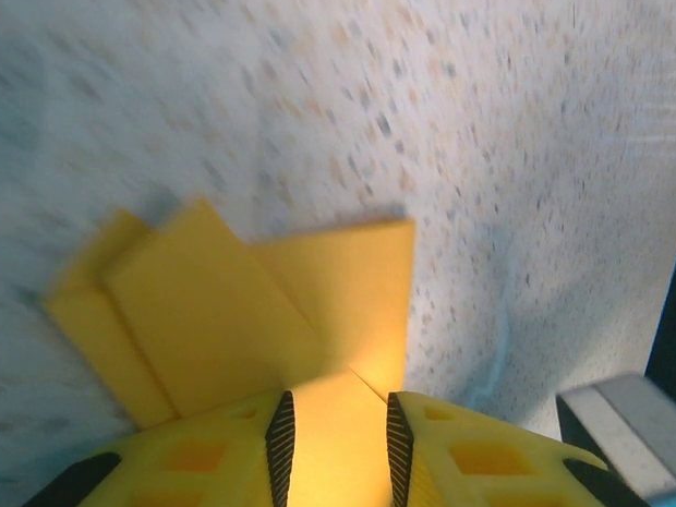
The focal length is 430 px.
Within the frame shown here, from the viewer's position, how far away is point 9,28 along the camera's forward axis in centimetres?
4.9

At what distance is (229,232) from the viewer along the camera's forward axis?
0.245 feet

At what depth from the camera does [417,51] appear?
0.322ft

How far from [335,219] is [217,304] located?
0.03 metres

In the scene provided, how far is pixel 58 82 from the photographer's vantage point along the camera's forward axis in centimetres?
5.3

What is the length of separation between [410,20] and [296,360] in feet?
0.26

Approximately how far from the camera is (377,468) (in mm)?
127

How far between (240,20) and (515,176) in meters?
0.11

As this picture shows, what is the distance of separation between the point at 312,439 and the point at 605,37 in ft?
0.63

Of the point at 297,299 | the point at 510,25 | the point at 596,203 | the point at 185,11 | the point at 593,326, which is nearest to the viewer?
the point at 185,11

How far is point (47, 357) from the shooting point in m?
0.06

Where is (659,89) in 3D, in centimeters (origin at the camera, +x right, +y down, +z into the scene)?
(18.8, -9.6, 24.8)

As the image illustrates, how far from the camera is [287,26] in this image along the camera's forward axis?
7.4 cm

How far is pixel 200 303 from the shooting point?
7.4cm

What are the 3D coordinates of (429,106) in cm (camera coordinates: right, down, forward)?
(2.3, -3.7, 10.6)

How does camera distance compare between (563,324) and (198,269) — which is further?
(563,324)

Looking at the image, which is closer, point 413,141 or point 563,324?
point 413,141

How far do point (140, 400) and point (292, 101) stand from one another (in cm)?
5.9

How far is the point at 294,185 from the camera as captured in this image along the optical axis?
0.08m

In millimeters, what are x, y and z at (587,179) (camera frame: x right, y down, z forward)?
(117, -35, 199)

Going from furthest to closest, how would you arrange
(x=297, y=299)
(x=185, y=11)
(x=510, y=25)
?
(x=510, y=25) > (x=297, y=299) > (x=185, y=11)

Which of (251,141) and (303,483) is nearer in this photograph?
(251,141)

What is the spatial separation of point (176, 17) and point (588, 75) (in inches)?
6.70
